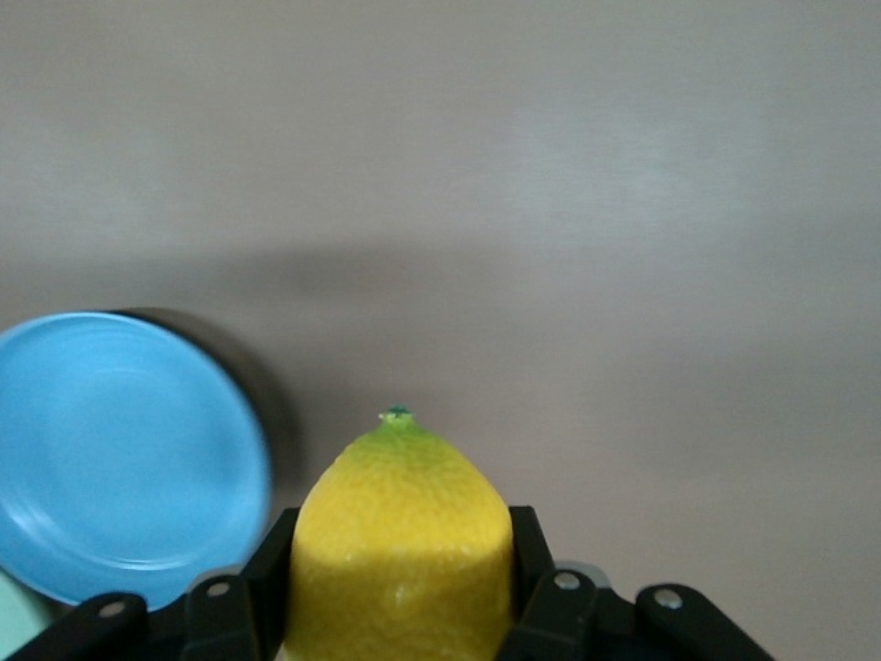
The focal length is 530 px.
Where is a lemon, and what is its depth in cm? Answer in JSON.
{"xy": [402, 550], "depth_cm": 11.3}
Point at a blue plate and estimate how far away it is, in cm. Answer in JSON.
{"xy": [135, 489], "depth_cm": 34.5}
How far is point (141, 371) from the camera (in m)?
0.33
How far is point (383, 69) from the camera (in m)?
0.30
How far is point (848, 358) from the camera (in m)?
0.32
